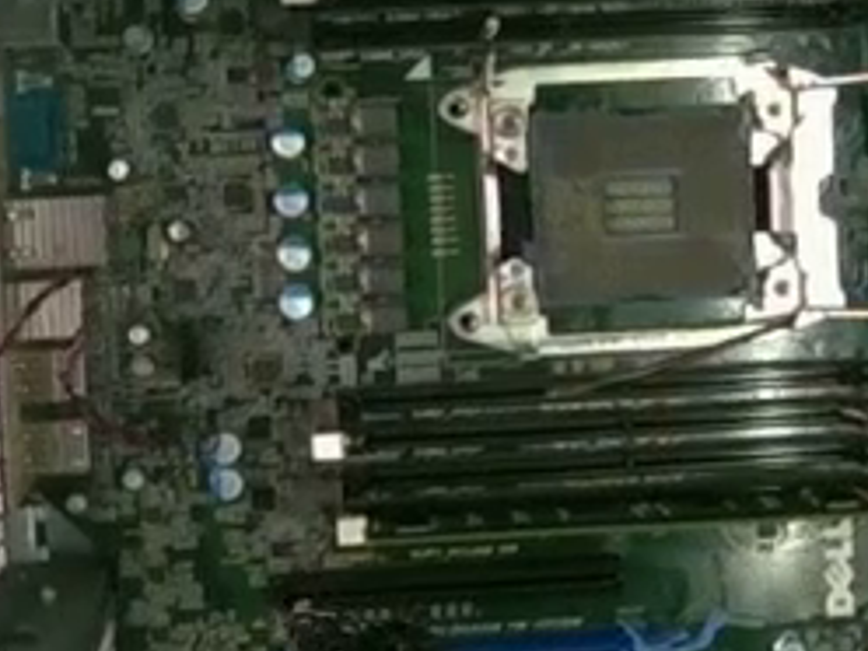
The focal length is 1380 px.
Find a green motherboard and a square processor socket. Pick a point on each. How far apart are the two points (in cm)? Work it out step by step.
Green motherboard: at (813, 547), depth: about 36.6 cm
Square processor socket: at (642, 194), depth: about 36.0 cm
Gap across the image: about 10.5 cm
Depth gap = 36.6 - 36.0 = 0.6 cm
Straight-line distance = sqrt(gap across the image^2 + depth gap^2) = sqrt(10.5^2 + 0.6^2) = 10.5 cm
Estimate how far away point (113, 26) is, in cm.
35.8
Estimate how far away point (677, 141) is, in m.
0.36
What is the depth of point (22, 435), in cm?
33.9
